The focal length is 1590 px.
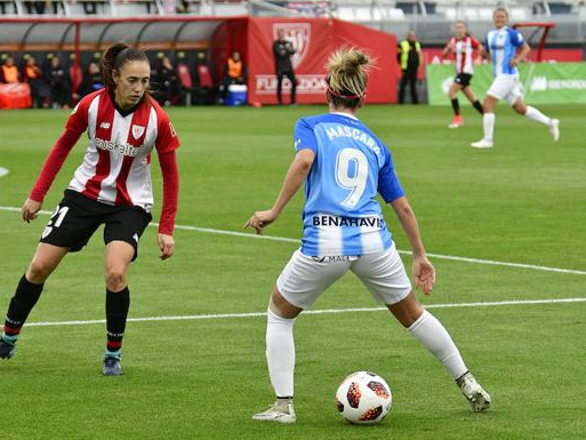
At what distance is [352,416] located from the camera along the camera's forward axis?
7.63 m

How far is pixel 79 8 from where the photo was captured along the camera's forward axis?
2310 inches

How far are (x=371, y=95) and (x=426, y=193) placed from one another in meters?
32.1

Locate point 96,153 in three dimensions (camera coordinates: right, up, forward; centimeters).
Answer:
(-114, 38, 920)

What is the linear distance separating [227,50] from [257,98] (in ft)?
6.93

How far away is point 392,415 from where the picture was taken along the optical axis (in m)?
7.90

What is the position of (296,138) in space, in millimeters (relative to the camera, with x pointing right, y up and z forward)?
(16, 386, 7551)

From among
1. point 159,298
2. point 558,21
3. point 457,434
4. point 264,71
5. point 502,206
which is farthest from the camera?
point 558,21

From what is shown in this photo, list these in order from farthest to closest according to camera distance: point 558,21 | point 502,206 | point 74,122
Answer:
point 558,21 > point 502,206 > point 74,122

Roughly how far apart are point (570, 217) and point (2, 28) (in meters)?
37.5

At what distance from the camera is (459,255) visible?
1457 centimetres

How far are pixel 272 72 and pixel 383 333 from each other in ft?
134

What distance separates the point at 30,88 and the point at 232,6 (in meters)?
12.4

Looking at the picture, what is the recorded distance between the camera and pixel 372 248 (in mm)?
7593

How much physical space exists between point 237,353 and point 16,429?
91.2 inches

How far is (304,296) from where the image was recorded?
764 centimetres

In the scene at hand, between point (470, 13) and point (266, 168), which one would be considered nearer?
point (266, 168)

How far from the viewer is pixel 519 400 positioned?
8234 millimetres

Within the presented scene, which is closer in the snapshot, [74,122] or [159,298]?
[74,122]

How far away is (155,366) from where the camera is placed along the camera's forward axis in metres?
9.33

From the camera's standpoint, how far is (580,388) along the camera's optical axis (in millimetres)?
8526

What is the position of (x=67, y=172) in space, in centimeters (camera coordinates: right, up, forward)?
(-349, 74, 2468)

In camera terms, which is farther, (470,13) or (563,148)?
(470,13)
